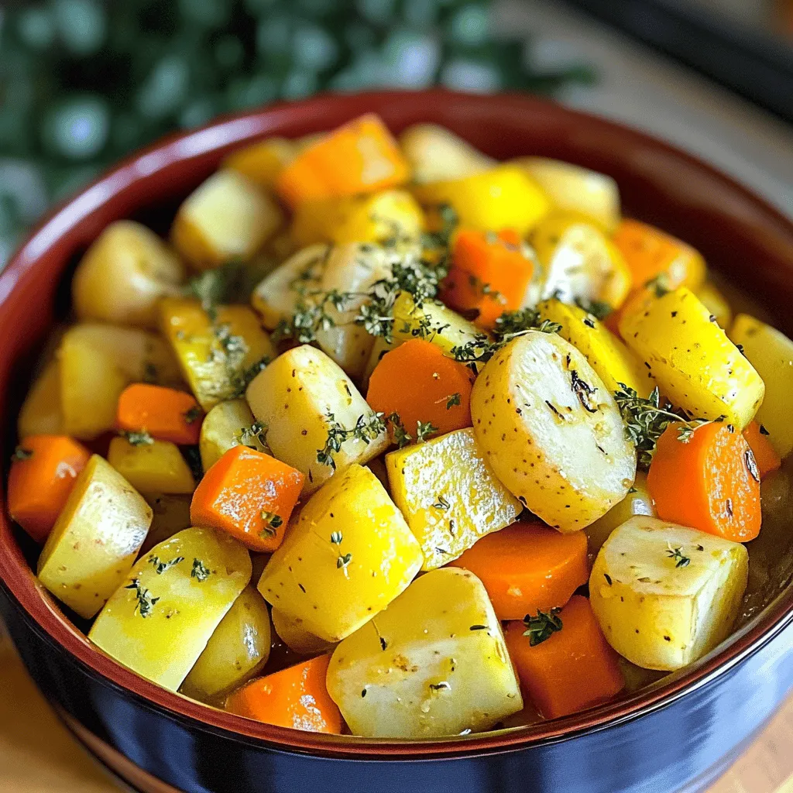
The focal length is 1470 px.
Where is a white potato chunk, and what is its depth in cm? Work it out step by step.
Location: (427, 663)
Edge pixels: (338, 705), (500, 628)
Size in pixels = sqrt((500 - 338)**2 + (705 - 628)**2) = 179 px
Real size ~ 3.5 cm
Distance from the camera = focal length * real size / size in pixels = 1470 * 3.5 / 179 = 28.7 cm
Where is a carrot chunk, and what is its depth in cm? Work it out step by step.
Location: (527, 567)
Edge pixels: (453, 565), (588, 565)
Size in pixels = 588 - 453 = 135 px
Real size ~ 2.7 cm
Distance from the camera = focal length * real size / size in pixels = 1470 * 2.7 / 135 = 29.4 cm
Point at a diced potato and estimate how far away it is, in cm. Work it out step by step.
Location: (552, 430)
Edge pixels: (507, 343), (596, 518)
Size in pixels = sqrt((596 - 507)**2 + (518 - 343)**2) = 196 px
Real size ~ 4.0 cm
Distance from the camera = focal length * real size / size in pixels = 1470 * 4.0 / 196 = 30.0 cm
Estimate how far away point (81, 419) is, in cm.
34.5
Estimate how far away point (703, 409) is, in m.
0.312
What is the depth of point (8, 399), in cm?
36.1
